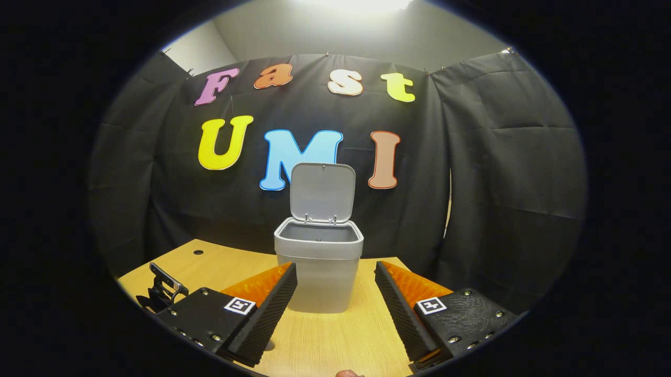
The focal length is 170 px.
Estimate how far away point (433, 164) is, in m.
0.71
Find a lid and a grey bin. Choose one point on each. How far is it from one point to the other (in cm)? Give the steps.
Lid: pixel (322, 181), depth ≈ 46.8 cm
Grey bin: pixel (317, 236), depth ≈ 49.9 cm
Offset in the image plane ≈ 19.1 cm
Depth offset = 49.9 - 46.8 = 3.1 cm
Straight-line distance = √(offset in the image plane² + depth offset²) = √(19.1² + 3.1²) = 19.3 cm
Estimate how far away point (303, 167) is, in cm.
45.3
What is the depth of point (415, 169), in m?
0.76
